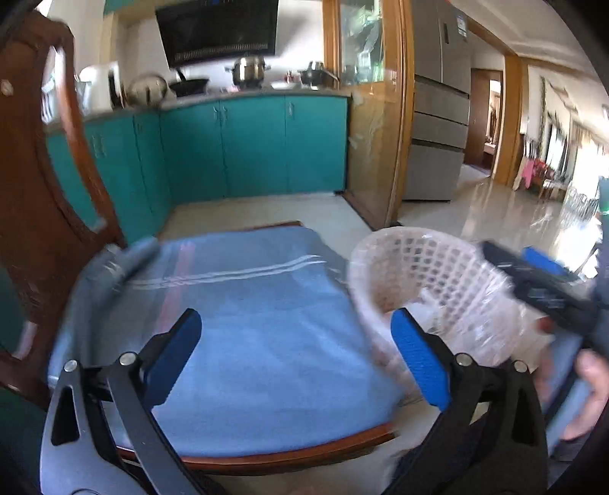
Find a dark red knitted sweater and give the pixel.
not in the image

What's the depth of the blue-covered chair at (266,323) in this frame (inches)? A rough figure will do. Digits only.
11

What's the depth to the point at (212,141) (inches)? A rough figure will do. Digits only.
54

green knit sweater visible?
no

